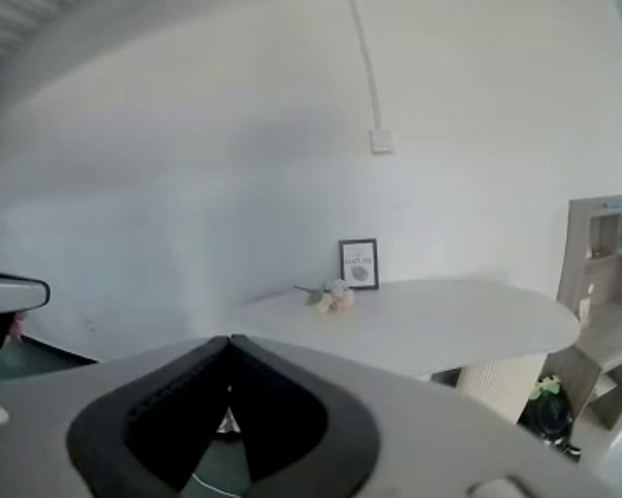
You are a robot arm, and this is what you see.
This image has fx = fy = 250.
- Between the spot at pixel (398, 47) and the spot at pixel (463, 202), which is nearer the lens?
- The spot at pixel (398, 47).
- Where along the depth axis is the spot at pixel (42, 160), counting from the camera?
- Around 90.7 centimeters.
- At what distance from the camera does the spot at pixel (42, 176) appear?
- Around 93.7 centimeters.
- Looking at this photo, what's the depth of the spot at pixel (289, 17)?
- Around 82.0 centimeters.
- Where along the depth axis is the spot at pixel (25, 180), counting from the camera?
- Around 93.1 centimeters.
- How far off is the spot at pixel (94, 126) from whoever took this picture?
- Around 88.7 centimeters.
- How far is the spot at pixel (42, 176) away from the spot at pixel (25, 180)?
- Around 21.7 centimeters.
